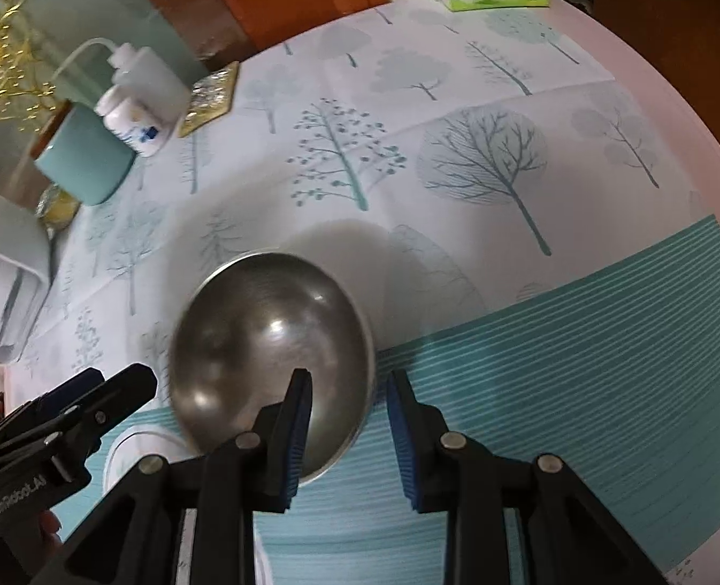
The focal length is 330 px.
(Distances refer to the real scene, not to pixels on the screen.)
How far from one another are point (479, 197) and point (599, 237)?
0.265 feet

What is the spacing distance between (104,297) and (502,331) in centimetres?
35.4

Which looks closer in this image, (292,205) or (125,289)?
(292,205)

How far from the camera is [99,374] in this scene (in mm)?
165

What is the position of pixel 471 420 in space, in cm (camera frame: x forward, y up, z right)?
(15.2, -6.5, 5.7)

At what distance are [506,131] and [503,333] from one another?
0.457ft

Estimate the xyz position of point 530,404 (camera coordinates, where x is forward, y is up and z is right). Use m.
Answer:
(0.145, -0.058, 0.088)

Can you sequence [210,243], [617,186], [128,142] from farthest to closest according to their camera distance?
[128,142]
[210,243]
[617,186]

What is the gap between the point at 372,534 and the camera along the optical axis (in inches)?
5.73

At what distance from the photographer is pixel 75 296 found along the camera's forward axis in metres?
0.29

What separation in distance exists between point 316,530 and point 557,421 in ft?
0.48

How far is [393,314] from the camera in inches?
7.07

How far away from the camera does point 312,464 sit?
0.12 metres

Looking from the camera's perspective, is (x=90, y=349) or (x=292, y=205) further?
(x=90, y=349)

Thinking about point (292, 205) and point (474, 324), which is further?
point (292, 205)

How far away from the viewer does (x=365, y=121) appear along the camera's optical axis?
0.23 m

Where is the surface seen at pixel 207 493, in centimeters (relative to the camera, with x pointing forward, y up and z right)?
(5.4, -4.3, -3.2)

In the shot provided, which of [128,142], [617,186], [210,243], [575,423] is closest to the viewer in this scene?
[575,423]

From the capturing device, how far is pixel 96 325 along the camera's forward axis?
256mm

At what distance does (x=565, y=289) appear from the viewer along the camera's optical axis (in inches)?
6.14

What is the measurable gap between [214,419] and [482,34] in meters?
0.38

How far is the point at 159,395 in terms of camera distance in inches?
8.26

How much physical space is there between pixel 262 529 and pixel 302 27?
515 mm
